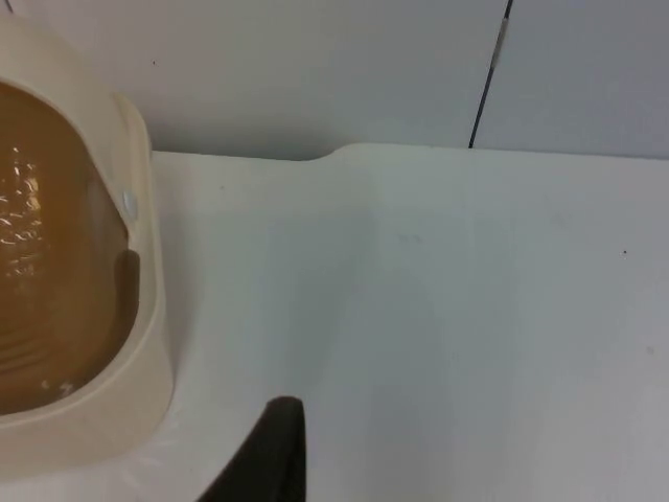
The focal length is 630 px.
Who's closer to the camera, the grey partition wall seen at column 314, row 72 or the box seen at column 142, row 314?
The box
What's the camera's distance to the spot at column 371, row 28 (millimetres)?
Approximately 502 millimeters
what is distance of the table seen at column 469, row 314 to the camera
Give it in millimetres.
Approximately 518 millimeters
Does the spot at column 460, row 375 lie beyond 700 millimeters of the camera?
Nope
